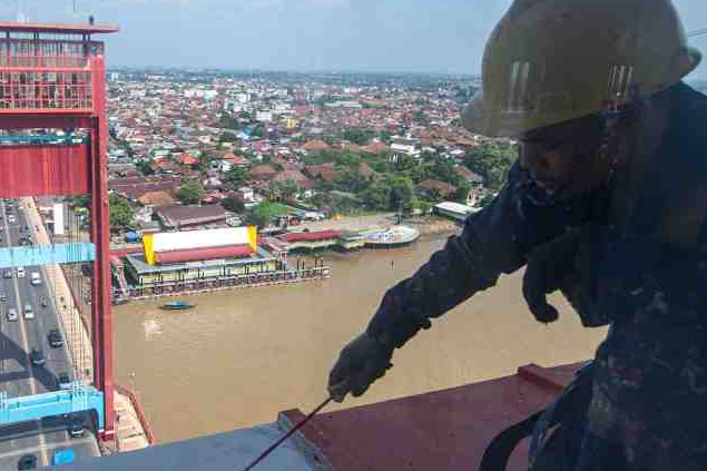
Input: Nearer to camera: the yellow hard hat located at (578, 50), or the work glove located at (562, 271)?
Output: yellow hard hat
Input: Could you estimate how far point (679, 450) is from the camera in cm? A rough figure will do. Leave out the unit.
Output: 92
Input: How far away does point (689, 438) sit from the point where this was shot in cm? A rough figure will do. Leave out the unit.
Output: 91
Input: how far away is the work glove located at (562, 271) from the yellow hard hat located at (578, 50)
Measure in cm. A rough figure will do. Leave out the unit.
Output: 35
Input: depth from camera for point (679, 110)
Measure in cm. A rough figure will do. Leave out the unit.
Output: 97
Input: How far into the scene is point (540, 16), counting from the camera in cm? A rough figure will do. Leave out the unit.
Output: 103
Input: From point (679, 110), how far is point (689, 438) in cm? A rough figure will do. Leave out the unit.
Output: 38
